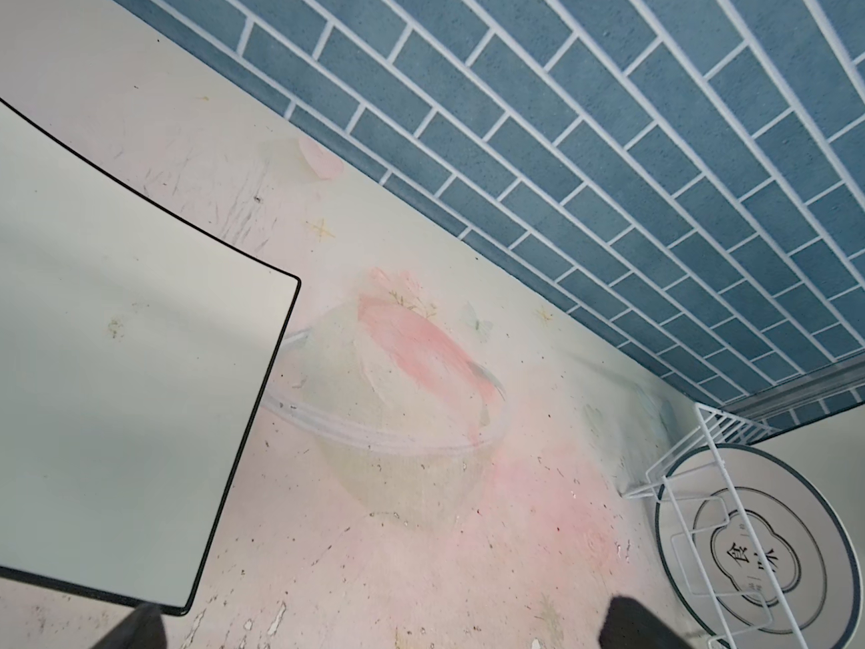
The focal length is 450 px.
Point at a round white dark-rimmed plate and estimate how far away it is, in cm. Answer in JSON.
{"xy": [803, 538], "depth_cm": 37.9}
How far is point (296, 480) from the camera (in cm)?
29.3
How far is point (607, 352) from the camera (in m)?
0.65
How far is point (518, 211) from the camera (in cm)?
55.2
